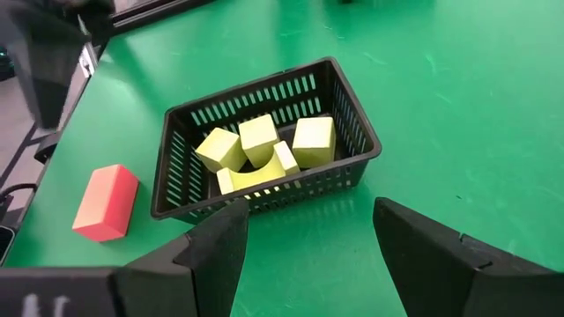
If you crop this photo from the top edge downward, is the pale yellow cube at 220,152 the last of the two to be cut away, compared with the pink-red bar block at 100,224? No
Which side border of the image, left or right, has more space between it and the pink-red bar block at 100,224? Right
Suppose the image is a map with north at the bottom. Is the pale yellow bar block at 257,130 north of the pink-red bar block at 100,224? No
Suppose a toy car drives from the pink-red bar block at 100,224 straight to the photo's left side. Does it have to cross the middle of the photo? No
